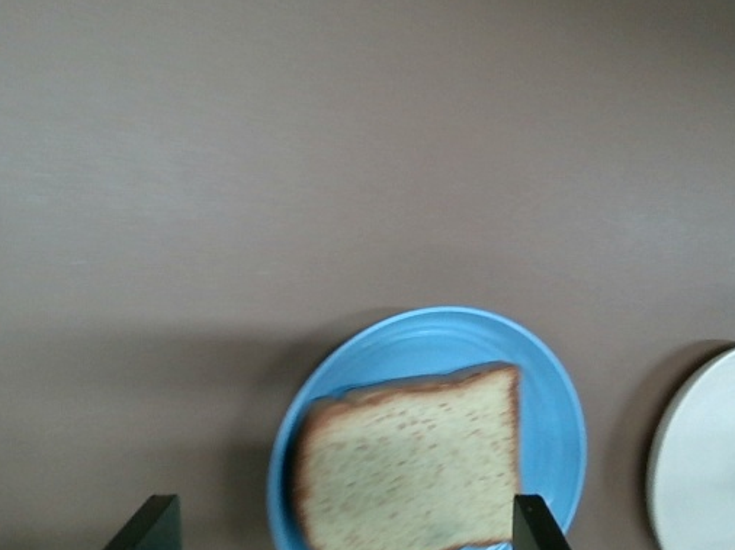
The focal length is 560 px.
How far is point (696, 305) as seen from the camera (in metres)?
0.409

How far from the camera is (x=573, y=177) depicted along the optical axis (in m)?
0.374

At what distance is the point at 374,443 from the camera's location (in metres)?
0.318

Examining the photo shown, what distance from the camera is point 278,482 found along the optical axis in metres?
0.308

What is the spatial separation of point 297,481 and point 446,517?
93mm

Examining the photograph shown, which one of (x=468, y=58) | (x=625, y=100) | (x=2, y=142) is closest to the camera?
(x=2, y=142)

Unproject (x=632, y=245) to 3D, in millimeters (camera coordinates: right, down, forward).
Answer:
(186, -20, 389)

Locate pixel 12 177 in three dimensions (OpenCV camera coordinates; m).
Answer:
(-0.175, -0.048, 0.282)

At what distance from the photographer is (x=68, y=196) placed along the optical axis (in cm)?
29.0

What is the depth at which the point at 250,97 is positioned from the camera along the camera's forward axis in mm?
313

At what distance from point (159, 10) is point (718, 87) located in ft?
1.249

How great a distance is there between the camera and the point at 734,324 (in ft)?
1.378

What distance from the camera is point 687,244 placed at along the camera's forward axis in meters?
0.404

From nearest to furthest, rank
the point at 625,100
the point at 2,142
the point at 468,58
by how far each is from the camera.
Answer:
1. the point at 2,142
2. the point at 468,58
3. the point at 625,100

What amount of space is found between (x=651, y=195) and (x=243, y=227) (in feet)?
0.926

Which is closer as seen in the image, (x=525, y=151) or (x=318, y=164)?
(x=318, y=164)

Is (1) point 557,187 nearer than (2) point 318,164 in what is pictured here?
No

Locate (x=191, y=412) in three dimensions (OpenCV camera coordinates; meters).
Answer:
(-0.097, 0.076, 0.310)

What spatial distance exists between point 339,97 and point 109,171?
0.130 m

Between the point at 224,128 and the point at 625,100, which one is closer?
the point at 224,128

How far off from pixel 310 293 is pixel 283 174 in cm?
6.9

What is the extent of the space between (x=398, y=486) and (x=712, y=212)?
0.305 meters

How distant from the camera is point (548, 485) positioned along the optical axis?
0.364 m
